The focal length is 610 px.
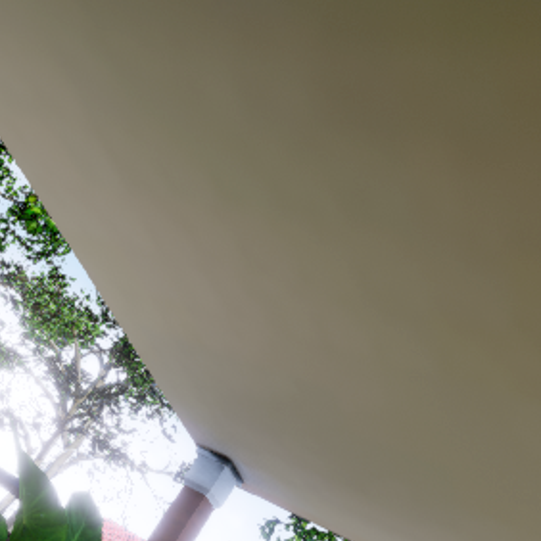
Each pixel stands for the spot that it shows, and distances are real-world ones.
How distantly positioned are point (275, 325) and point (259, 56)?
0.84 metres

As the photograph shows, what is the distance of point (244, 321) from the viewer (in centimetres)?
184

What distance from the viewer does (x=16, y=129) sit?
1.76m

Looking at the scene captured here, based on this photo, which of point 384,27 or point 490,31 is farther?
point 384,27

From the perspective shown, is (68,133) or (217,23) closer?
(217,23)

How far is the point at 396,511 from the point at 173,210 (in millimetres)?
1396

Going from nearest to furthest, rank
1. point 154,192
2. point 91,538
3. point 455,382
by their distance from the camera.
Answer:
point 455,382 < point 154,192 < point 91,538

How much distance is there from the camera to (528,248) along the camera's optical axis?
43.5 inches

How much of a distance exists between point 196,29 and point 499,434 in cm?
119

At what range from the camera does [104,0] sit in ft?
4.01

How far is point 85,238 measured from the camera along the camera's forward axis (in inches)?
79.5

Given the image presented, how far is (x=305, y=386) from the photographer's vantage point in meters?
1.93

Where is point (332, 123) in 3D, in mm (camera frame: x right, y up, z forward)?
(114, 271, 1139)

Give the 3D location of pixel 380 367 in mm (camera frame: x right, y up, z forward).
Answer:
(289, -254, 1624)

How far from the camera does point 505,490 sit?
1727mm

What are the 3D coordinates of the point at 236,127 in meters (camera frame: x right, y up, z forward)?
(-0.07, 0.30, 1.28)

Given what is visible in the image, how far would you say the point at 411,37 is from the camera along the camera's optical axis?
94 centimetres

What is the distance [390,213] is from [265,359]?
0.86 meters

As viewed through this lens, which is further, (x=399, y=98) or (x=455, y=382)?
(x=455, y=382)

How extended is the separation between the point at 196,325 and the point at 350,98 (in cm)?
113

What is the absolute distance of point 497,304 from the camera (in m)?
1.24

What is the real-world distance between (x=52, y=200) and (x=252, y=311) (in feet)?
2.47

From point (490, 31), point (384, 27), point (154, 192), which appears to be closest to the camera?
point (490, 31)
